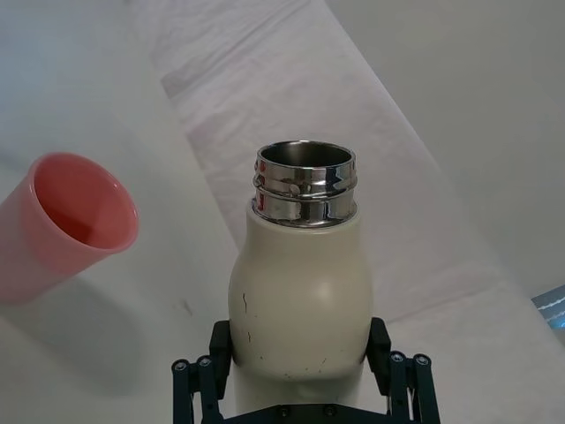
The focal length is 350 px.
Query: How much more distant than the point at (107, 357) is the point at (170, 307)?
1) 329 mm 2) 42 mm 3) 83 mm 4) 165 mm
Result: 3
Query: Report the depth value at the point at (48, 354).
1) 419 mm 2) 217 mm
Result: 2
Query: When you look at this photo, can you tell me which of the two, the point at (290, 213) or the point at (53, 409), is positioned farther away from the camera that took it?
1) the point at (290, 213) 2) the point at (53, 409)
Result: 2
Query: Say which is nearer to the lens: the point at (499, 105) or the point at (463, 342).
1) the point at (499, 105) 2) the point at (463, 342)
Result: 2
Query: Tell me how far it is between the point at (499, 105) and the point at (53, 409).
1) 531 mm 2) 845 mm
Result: 2
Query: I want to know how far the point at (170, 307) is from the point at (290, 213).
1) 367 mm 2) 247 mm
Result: 2
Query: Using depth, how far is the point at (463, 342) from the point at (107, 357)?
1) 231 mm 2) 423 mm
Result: 2
